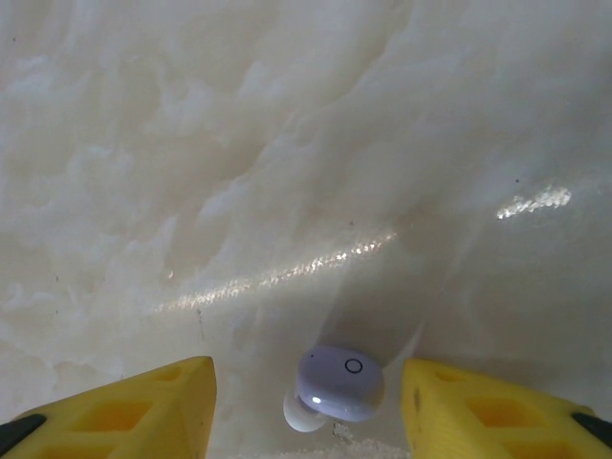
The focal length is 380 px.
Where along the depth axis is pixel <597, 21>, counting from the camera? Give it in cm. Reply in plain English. I'd say 7.8 cm.
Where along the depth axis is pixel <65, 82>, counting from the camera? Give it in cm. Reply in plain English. I'd say 12.2 cm.
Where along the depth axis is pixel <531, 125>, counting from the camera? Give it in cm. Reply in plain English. I'd say 8.3 cm.
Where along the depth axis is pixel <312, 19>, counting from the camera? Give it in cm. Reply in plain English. I'd say 9.6 cm.
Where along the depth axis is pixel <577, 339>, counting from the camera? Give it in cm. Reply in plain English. I'd say 8.2 cm.
